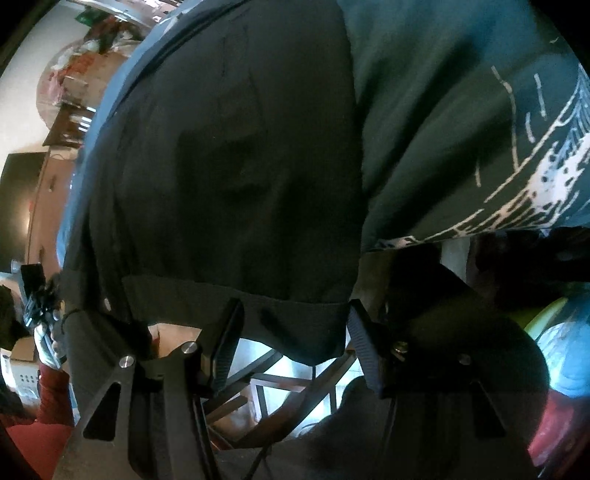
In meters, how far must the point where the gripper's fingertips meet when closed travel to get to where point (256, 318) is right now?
0.025

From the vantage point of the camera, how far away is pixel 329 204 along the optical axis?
0.311ft

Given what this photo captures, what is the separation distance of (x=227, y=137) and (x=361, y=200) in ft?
0.248

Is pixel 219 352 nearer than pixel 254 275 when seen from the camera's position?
Yes

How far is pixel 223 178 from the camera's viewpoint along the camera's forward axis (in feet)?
0.371

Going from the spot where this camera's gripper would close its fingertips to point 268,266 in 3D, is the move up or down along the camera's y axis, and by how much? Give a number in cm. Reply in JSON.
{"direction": "up", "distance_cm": 2.7}

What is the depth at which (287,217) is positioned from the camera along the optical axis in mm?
104

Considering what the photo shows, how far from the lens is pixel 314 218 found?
0.327 feet

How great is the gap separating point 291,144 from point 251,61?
0.059m

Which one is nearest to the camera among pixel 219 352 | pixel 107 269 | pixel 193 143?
pixel 219 352

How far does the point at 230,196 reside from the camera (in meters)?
0.115

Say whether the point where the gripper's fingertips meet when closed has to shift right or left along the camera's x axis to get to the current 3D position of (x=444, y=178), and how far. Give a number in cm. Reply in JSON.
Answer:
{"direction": "right", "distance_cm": 5.2}

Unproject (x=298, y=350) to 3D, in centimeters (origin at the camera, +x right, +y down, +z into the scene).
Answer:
(0.3, 6.1, 12.4)

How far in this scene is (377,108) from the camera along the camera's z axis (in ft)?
0.228

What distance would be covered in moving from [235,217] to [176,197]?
4.7 cm

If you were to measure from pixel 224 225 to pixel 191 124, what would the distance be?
2.65 inches

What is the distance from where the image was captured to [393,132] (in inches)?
2.58

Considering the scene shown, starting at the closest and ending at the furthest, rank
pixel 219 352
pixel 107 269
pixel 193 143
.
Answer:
pixel 219 352, pixel 193 143, pixel 107 269

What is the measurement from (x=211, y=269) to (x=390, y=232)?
10.8cm

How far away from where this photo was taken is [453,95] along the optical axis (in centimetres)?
4.9

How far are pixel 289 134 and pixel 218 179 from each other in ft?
0.154

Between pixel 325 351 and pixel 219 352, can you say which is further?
pixel 325 351

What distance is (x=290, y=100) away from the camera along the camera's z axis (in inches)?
3.36

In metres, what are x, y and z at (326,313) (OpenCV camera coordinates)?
(0.018, 0.035, 0.114)

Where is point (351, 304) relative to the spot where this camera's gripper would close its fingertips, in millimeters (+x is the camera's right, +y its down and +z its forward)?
(29, -8, -19)

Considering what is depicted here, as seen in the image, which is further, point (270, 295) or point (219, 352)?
point (270, 295)

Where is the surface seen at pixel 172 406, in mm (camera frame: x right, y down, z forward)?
(-36, 47, 47)
